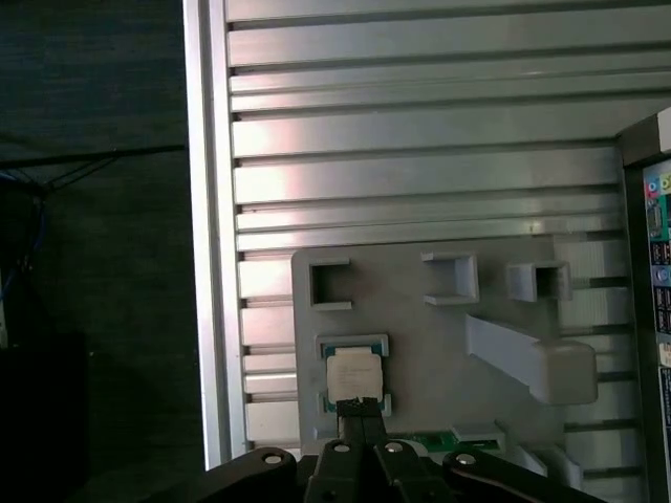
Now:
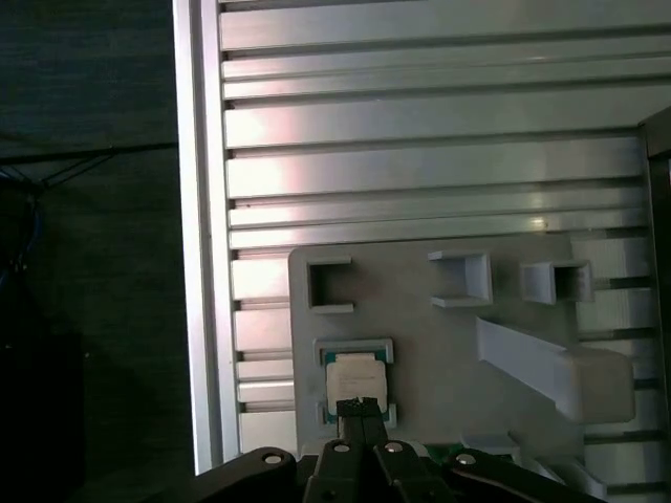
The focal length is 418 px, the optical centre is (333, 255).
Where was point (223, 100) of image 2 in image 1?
[231, 112]
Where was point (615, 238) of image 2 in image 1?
[595, 240]
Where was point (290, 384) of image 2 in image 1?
[293, 376]
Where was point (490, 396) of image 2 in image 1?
[478, 387]
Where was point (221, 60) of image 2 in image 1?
[229, 75]
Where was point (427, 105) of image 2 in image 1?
[420, 117]
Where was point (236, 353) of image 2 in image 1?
[243, 348]
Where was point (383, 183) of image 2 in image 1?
[379, 190]
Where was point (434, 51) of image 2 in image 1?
[427, 67]
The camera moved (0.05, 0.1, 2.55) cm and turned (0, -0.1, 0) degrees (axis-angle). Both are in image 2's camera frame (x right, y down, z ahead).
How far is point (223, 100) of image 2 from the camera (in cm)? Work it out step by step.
Match in image 1: (231, 112)
Lens distortion: small
With the camera's turn undone = (231, 112) rotated by (0, 0.1, 0) degrees = (232, 112)
Parallax in y = 112 - 100 = 12 px
Pixels from centre = 112 - 255 = -143 px
Depth = (focal length × move down - pixels from centre × move ahead) / parallax = (418 × 0.1 - (-143) × 2.55) / 12 = (41.8 - (-364.65)) / 12 = 406.45 / 12 = 33.9 cm
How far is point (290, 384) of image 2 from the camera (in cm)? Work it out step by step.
Match in image 1: (293, 376)
Lens distortion: small
With the camera's turn undone = (293, 376) rotated by (0, 0.1, 0) degrees = (294, 376)
Parallax in y = 376 - 384 = -8 px, too small to triangulate
Estimated depth ≈ 32.2 cm
